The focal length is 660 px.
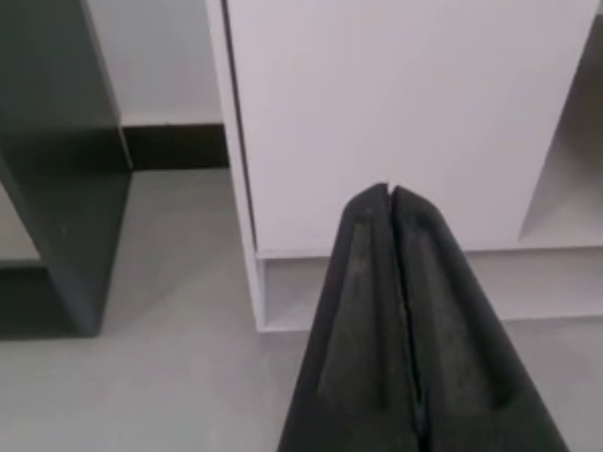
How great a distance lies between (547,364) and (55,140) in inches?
18.89

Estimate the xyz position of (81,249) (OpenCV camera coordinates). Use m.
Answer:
(-0.193, 0.021, 0.595)

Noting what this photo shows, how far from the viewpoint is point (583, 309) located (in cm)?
61.9

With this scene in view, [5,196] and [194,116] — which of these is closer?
[5,196]

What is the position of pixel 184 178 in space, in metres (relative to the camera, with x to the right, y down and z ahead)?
(-0.130, -0.053, 0.751)

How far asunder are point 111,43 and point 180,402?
0.352 meters

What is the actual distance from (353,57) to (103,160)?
35.9cm

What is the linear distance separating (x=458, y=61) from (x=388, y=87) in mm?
46

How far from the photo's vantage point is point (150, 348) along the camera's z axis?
62.2cm

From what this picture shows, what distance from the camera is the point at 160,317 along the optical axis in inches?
25.27

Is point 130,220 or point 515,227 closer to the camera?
point 515,227

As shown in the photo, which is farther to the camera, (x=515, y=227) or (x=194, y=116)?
(x=194, y=116)

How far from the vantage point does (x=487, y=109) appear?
1.415ft

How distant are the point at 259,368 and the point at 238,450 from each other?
0.256ft

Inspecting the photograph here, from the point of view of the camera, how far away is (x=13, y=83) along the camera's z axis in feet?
1.545

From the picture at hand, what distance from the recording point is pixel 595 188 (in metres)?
0.577

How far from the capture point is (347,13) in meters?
0.374

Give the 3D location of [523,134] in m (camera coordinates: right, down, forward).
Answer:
(0.154, -0.063, 0.448)

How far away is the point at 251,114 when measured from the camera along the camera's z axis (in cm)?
42.8

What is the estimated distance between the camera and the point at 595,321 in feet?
2.085

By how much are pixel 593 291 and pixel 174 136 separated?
469 mm
